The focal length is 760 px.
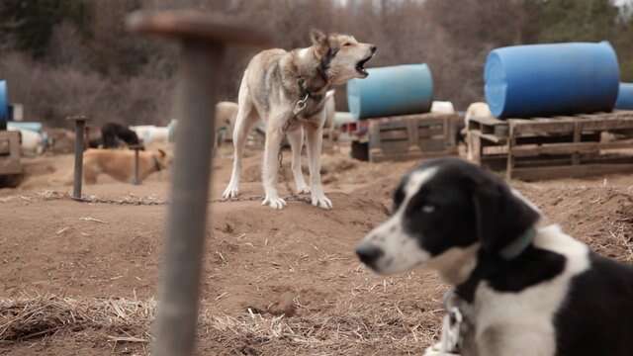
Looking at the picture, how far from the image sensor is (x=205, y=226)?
50.0 inches

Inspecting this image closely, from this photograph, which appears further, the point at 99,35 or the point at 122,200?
the point at 99,35

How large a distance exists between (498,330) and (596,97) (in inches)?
435

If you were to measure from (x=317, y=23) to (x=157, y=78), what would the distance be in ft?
26.4

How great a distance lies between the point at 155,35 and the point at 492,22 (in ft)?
128

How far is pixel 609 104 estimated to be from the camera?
12.5 m

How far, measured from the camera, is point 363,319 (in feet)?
14.4

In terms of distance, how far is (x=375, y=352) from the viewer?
3.66 m

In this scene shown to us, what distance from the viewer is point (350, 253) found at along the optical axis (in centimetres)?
656

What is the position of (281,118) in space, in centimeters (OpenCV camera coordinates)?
(-35, -59, 757)

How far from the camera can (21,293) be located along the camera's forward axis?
5.25 m

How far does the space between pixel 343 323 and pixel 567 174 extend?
8701 mm

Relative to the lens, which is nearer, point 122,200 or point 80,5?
point 122,200

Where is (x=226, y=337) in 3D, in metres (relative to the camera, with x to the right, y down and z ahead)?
(-0.44, 0.78, 3.73)

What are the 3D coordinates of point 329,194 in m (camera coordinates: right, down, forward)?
(0.15, 0.18, 8.48)

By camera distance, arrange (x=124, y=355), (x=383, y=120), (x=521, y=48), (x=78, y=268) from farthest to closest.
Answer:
(x=383, y=120) > (x=521, y=48) > (x=78, y=268) > (x=124, y=355)

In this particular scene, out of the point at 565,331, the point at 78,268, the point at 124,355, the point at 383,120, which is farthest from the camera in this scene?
the point at 383,120

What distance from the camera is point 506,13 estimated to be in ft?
126

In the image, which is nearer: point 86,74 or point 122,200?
point 122,200

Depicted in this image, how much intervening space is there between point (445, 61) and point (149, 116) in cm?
1371

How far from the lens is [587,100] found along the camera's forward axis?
40.7 feet

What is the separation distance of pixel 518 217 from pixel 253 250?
4.31 meters

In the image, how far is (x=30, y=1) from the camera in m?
34.7
